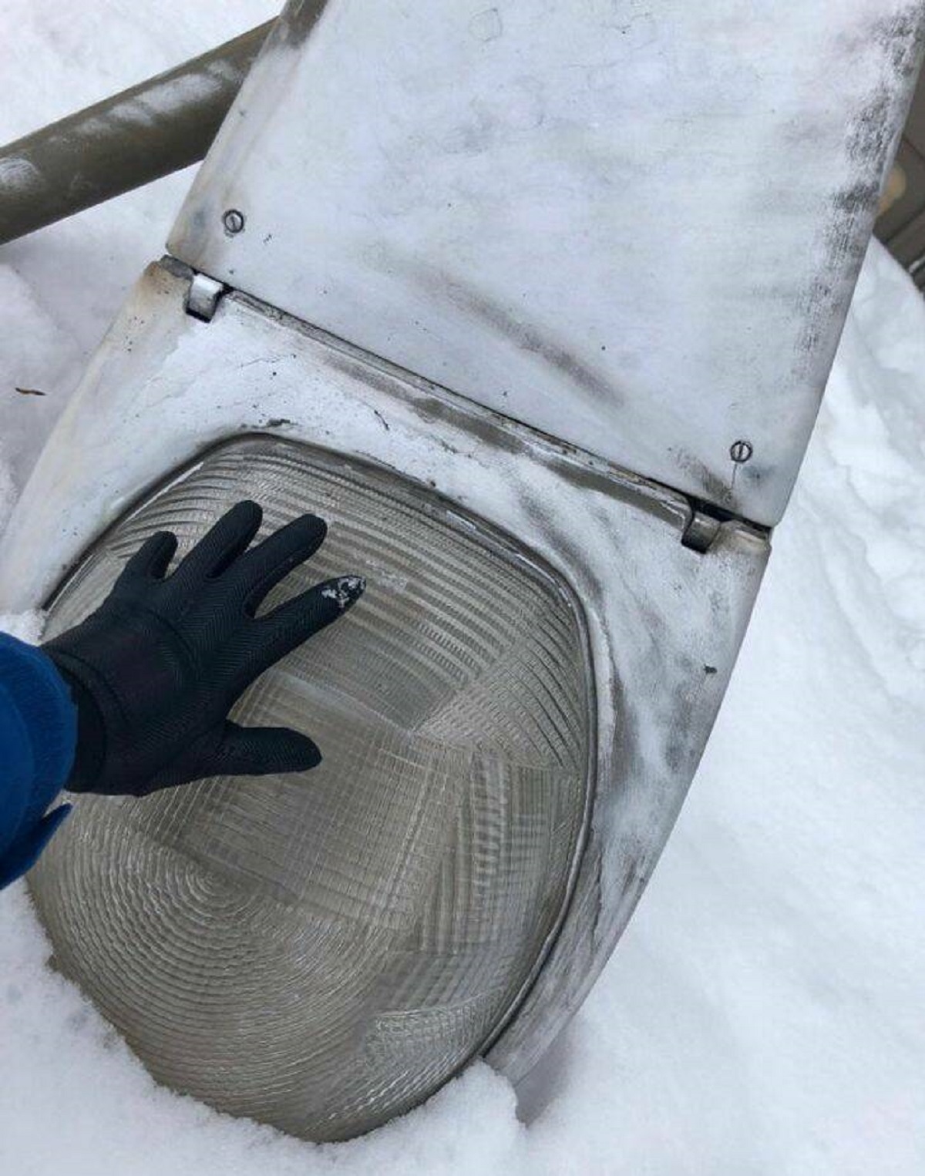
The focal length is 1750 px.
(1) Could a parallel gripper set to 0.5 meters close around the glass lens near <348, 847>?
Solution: Yes.
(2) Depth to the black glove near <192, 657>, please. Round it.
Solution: 93 centimeters.
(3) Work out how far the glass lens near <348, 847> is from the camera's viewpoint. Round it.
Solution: 91 centimeters.
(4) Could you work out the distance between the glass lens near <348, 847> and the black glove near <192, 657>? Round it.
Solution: 13 centimeters.
